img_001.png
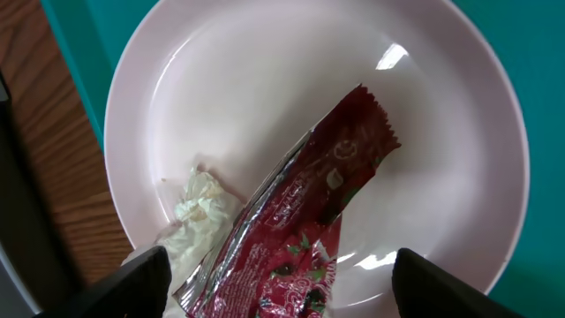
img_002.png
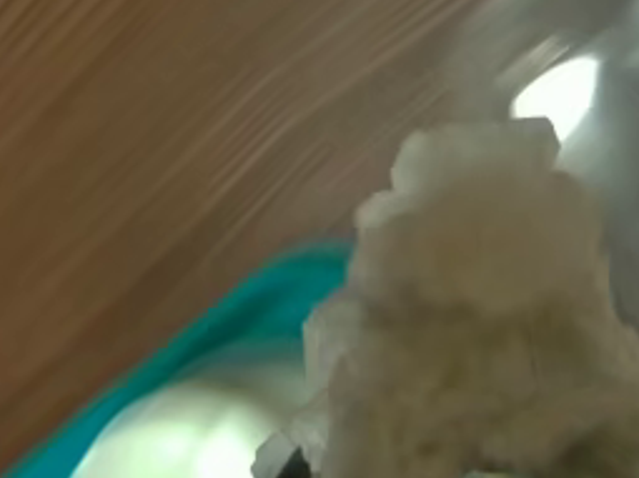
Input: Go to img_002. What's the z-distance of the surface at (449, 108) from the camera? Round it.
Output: 31 centimeters
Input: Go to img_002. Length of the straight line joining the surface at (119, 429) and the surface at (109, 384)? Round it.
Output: 10 centimeters
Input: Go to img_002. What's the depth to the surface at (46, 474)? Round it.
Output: 36 centimeters
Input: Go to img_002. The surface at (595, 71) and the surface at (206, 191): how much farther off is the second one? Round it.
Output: 5 centimeters
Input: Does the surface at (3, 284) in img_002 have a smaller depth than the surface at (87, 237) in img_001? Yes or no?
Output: no
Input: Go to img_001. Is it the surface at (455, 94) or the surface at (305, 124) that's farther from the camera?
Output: the surface at (305, 124)
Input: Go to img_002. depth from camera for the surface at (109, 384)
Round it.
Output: 35 centimeters
